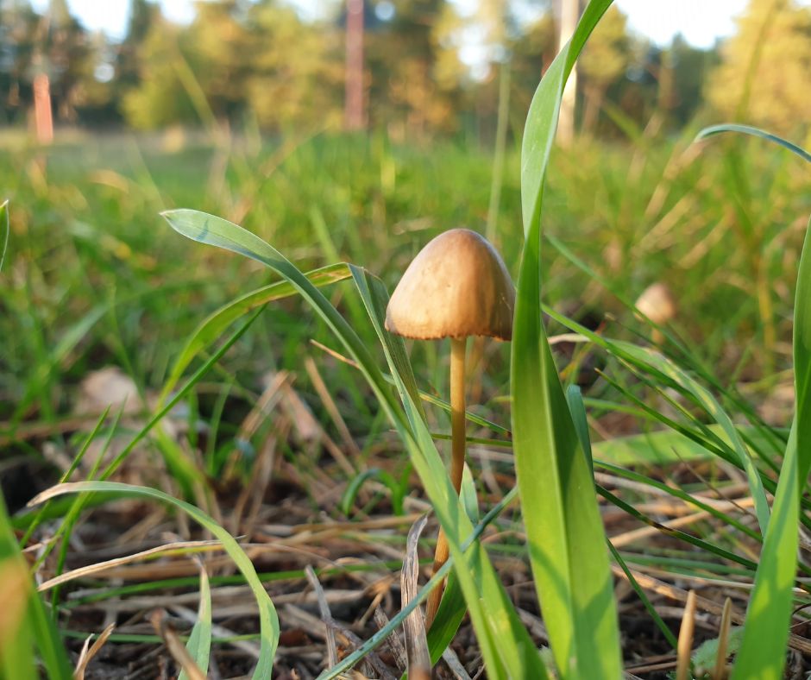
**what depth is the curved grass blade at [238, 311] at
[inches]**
7.5

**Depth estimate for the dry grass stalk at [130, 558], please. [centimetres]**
17.9

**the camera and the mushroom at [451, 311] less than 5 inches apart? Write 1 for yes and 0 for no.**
0

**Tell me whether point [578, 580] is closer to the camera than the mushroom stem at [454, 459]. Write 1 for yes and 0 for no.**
1

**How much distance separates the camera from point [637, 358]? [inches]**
7.8

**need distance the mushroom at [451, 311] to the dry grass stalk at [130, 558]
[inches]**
2.7

